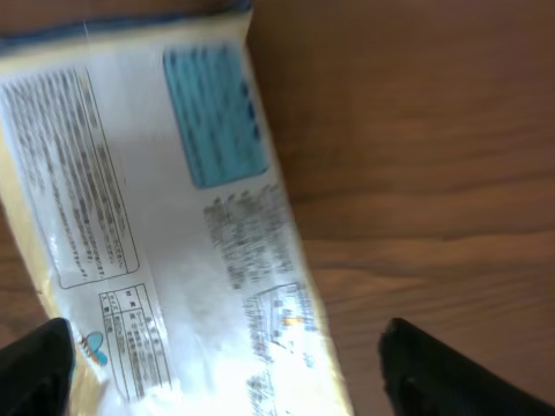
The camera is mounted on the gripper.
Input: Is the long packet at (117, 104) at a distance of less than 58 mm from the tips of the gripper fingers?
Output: No
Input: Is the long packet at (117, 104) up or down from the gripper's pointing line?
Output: Up
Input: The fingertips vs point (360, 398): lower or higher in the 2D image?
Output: Higher
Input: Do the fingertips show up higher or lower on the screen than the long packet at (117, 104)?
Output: Lower
